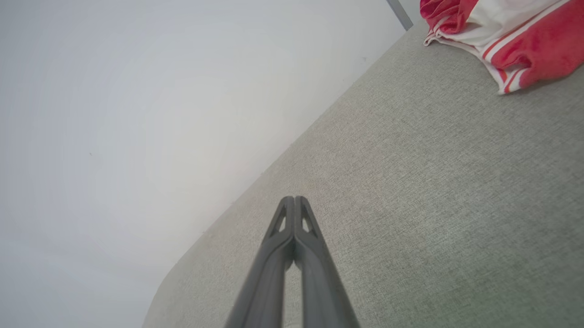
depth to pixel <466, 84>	189 mm
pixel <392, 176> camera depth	195 mm
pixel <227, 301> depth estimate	284 mm
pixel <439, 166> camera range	168 mm
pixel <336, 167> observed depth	258 mm
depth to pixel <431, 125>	193 mm
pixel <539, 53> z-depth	138 mm
